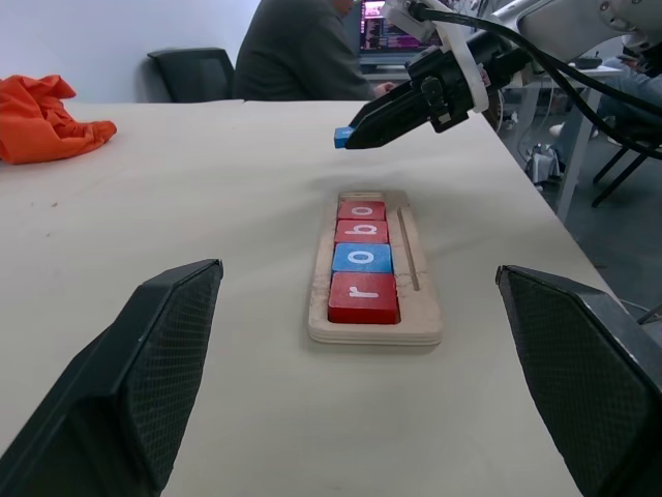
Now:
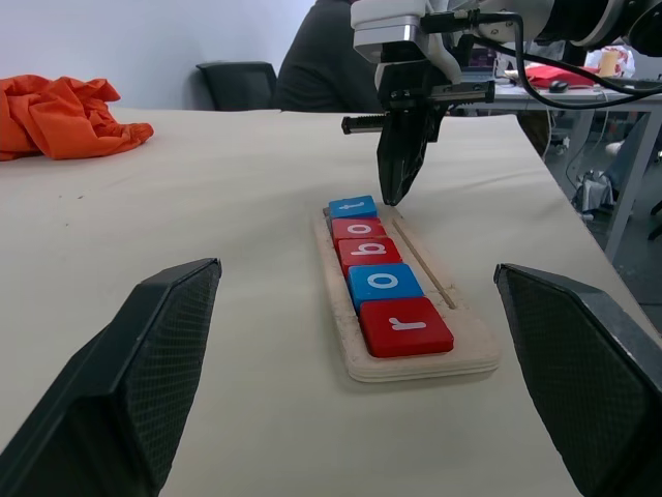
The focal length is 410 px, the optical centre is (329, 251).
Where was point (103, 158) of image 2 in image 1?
[66, 160]
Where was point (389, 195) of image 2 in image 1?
moved
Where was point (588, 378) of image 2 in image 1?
on the gripper
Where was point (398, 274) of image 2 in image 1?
moved
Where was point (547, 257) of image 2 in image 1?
[519, 238]
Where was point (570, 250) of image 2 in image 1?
[538, 229]
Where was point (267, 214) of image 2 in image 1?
[252, 212]
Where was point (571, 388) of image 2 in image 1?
on the gripper
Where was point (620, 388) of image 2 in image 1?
on the gripper
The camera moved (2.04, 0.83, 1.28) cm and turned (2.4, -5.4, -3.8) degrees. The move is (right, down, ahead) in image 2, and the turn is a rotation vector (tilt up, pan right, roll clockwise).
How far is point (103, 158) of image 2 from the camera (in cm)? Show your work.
Match in image 1: (66, 160)
Lens distortion: small
Without the rotation = (66, 160) rotated by (-2.4, 5.4, 3.8) degrees = (125, 167)
Disparity in x = 125 - 103 = 22 px
Pixels from centre = 125 - 329 = -204 px
Depth = (focal length * move right - pixels from centre * move ahead) / disparity = (410 * 2.04 - (-204) * 1.28) / 22 = (836.4 - (-261.12)) / 22 = 1097.52 / 22 = 49.9 cm
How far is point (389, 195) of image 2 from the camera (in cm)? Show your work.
Match in image 1: it moved, so can't triangulate
Estimated depth ≈ 29.6 cm
